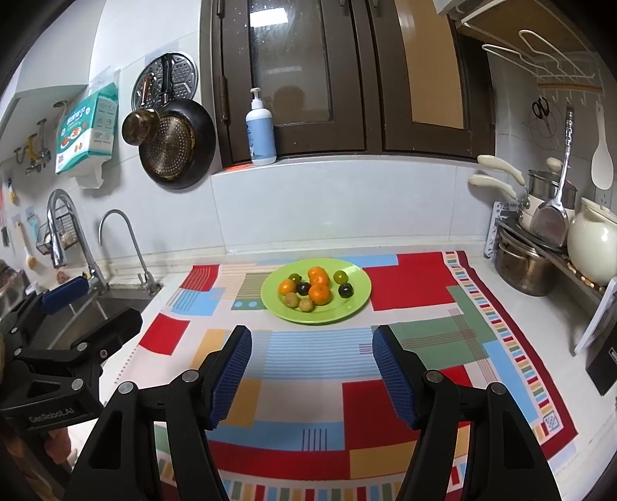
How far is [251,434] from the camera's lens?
228 millimetres

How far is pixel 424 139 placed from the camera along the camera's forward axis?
48.7 cm

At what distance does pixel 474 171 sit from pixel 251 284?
0.61 meters

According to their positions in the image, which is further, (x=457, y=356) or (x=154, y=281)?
(x=154, y=281)

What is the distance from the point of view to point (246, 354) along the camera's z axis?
4.16 inches

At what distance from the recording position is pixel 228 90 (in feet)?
1.45

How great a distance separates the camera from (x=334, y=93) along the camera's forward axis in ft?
1.47

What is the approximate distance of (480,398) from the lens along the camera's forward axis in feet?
0.20

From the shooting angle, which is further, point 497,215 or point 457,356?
point 497,215

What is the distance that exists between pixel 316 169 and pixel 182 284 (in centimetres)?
41.6

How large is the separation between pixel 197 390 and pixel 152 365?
365 millimetres

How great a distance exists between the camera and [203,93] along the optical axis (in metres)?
0.40

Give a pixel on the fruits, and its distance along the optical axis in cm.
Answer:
(314,289), 43.0 cm

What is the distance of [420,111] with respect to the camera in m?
0.46

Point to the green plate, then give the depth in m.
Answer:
[358, 296], 0.431 m

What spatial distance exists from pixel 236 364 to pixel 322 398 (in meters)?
0.23

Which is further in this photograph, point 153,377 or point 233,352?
point 153,377

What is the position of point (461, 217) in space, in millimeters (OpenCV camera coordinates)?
(385, -122, 517)

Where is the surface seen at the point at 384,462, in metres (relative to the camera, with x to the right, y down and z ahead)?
(0.080, 0.217, 0.185)
